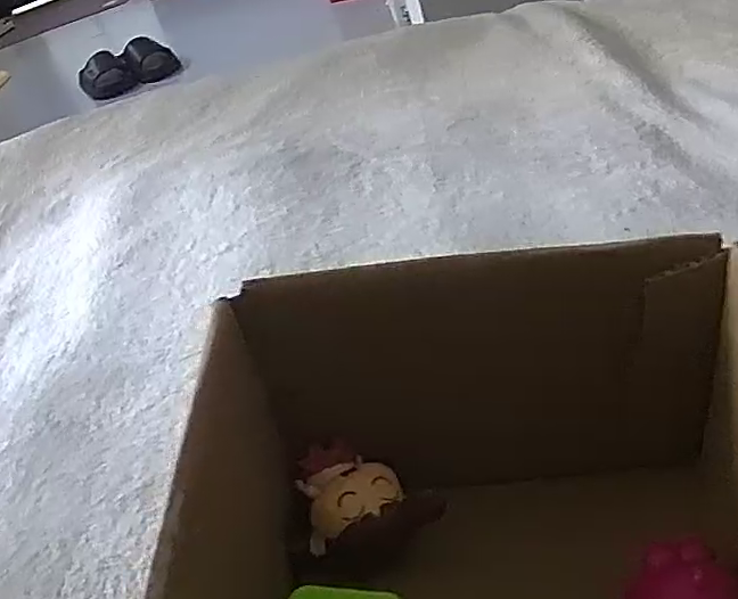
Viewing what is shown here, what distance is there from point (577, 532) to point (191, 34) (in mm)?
2166

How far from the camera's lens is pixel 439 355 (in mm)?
247

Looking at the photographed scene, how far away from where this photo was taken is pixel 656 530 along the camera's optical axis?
0.25 meters

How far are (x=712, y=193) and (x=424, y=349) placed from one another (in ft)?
0.81

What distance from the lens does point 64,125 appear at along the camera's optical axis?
0.68 meters

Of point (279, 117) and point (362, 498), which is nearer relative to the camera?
point (362, 498)

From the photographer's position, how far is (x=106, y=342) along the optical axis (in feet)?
1.37

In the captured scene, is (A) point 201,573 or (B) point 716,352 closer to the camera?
(A) point 201,573

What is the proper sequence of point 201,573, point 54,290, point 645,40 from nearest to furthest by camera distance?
point 201,573
point 54,290
point 645,40

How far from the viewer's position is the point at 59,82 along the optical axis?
2.20 meters

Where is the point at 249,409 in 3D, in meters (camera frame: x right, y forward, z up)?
(-0.034, 0.239, -0.031)

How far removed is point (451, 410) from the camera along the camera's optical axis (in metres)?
0.26

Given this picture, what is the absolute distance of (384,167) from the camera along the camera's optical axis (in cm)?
50.2

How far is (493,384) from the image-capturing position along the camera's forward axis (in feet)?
0.82

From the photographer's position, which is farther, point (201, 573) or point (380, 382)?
point (380, 382)

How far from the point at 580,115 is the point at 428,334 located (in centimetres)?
31.1

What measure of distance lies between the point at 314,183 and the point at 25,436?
0.752 feet

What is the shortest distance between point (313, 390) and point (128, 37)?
233.9 cm

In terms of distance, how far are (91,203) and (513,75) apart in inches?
11.83

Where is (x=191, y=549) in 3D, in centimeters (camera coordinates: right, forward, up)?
(-4.0, 18.3, -5.7)

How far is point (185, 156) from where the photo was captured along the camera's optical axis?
0.58 metres

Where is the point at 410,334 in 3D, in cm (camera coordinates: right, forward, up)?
(1.2, 24.3, -1.0)

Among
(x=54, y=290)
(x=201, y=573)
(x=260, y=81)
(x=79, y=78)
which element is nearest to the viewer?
(x=201, y=573)
